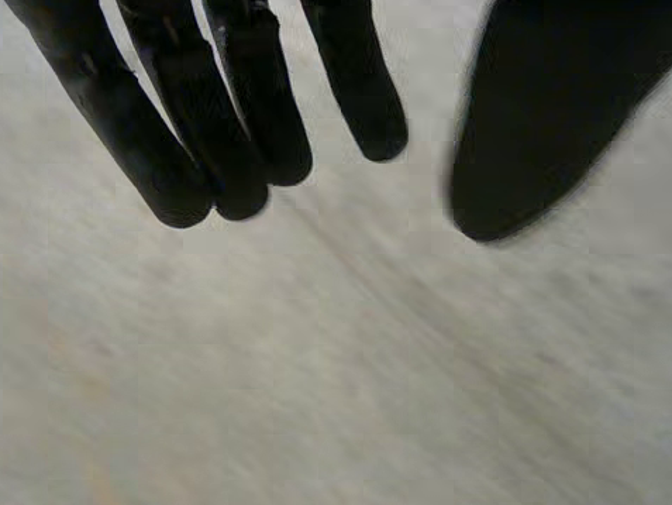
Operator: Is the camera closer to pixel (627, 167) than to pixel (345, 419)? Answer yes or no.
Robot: no
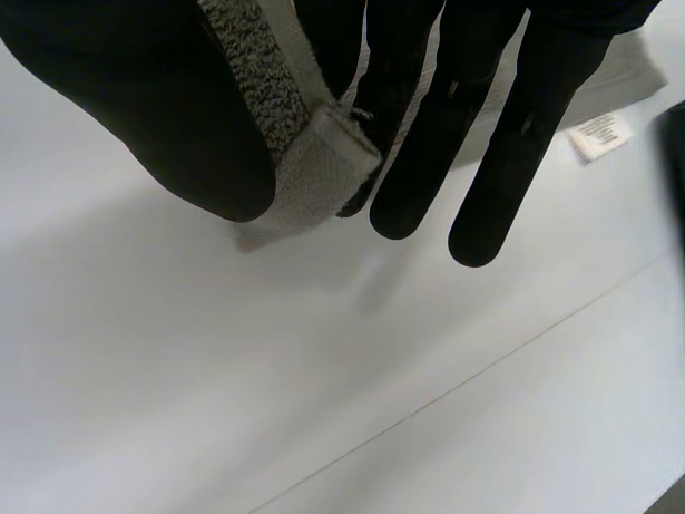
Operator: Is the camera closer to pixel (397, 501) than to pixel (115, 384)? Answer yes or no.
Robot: no
